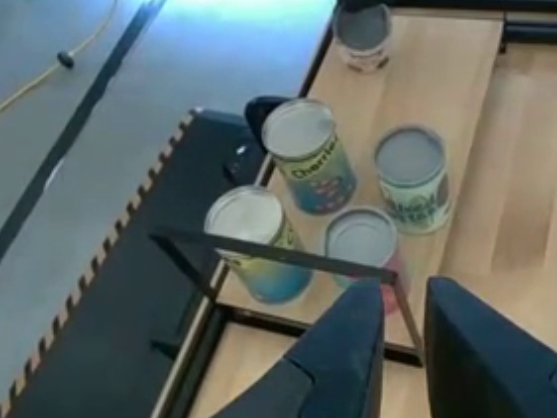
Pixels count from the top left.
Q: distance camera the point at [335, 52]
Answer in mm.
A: 762 millimetres.
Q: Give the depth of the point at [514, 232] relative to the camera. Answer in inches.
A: 24.1 inches.
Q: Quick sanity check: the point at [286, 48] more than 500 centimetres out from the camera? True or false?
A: False.
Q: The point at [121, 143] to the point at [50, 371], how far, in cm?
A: 74.7 centimetres.
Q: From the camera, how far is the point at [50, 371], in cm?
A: 167.9 centimetres.
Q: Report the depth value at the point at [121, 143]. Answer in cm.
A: 209.2 centimetres.
